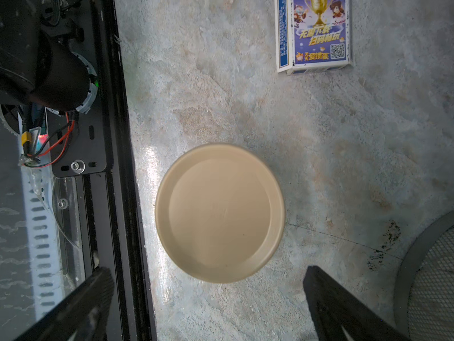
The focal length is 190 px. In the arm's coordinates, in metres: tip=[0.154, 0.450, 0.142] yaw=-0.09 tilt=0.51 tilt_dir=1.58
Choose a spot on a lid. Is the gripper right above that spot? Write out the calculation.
Lid: pixel (218, 203)
Spot straight below the gripper: (209, 256)
Gap right in the image: about 0.005 m
Gap up in the image: about 0.031 m
Image right, in the arm's axes = (cos(yaw), sin(yaw)) = (cos(-0.09), sin(-0.09)) = (0.996, -0.090)
Image up, in the arm's axes = (-sin(yaw), cos(yaw)) = (0.090, 0.996)
Move = gap right * image right + gap up * image up = 0.005 * (0.996, -0.090) + 0.031 * (0.090, 0.996) = (0.008, 0.030) m
Target = tip + move = (0.154, 0.450) + (0.008, 0.030) = (0.162, 0.480) m
Distance to move = sqrt(0.008^2 + 0.030^2) = 0.031 m
Lined up (within 0.02 m)? 0.031 >= 0.02, so no
